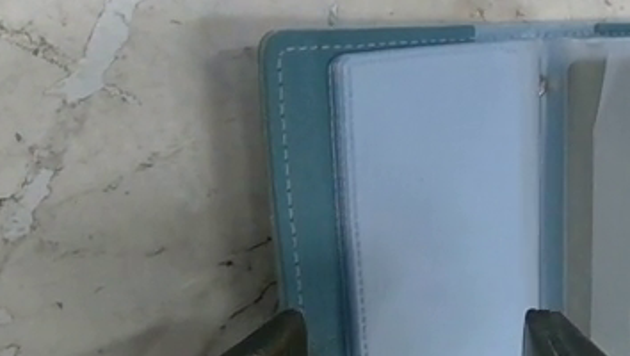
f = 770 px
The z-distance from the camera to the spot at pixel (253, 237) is 0.171 metres.
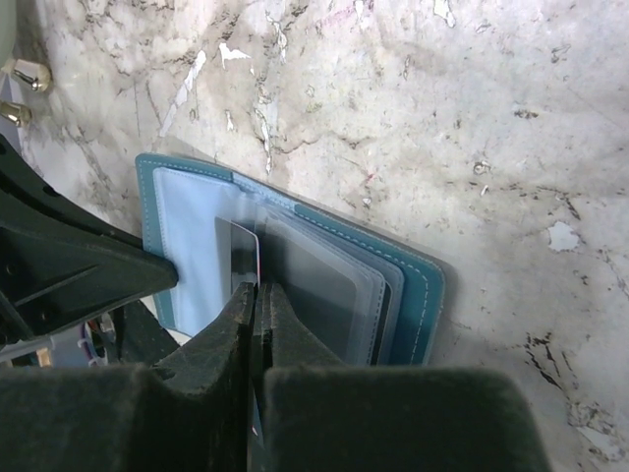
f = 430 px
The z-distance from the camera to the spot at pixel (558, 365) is 0.100 metres.
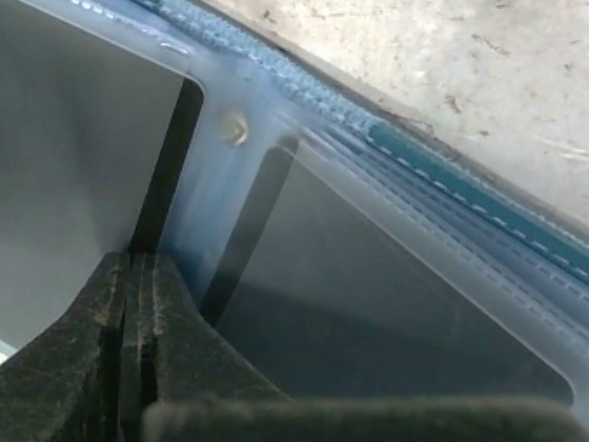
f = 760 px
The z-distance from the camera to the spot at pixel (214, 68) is 0.121 metres.
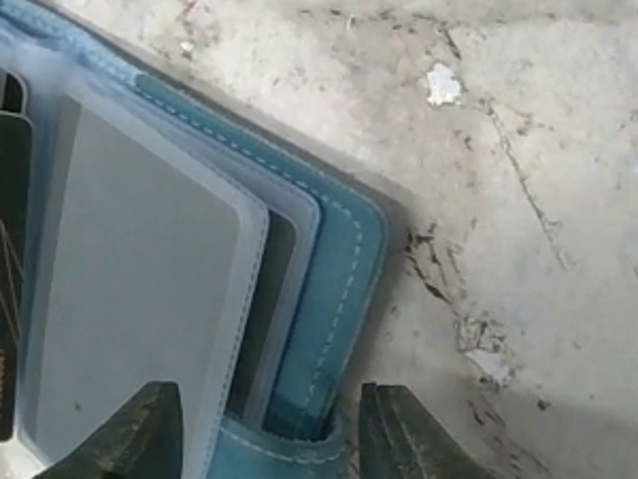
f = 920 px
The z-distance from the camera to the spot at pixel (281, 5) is 0.157 metres.
